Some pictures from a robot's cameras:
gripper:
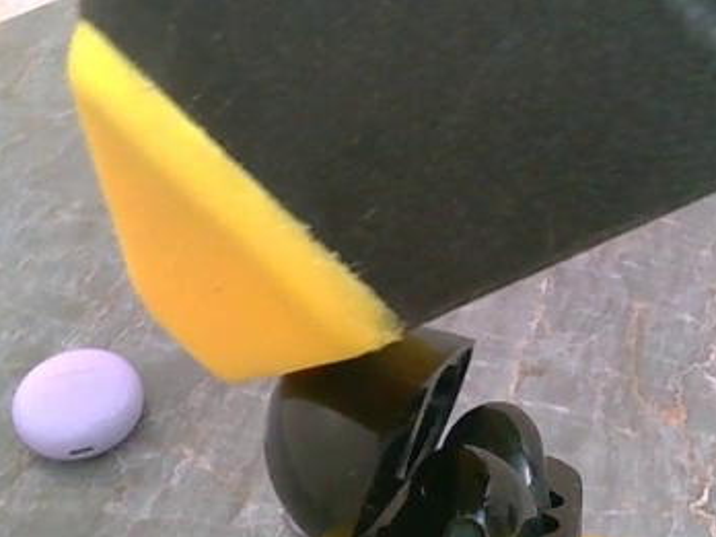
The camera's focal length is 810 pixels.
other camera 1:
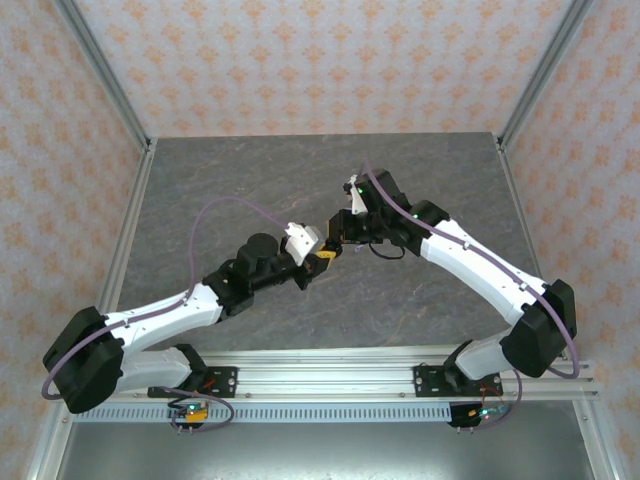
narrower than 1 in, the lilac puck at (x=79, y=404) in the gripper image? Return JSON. {"value": false}
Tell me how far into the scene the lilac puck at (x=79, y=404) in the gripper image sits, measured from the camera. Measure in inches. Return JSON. {"value_in": 12.4}
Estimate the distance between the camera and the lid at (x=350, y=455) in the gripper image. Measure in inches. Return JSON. {"value_in": 2.8}
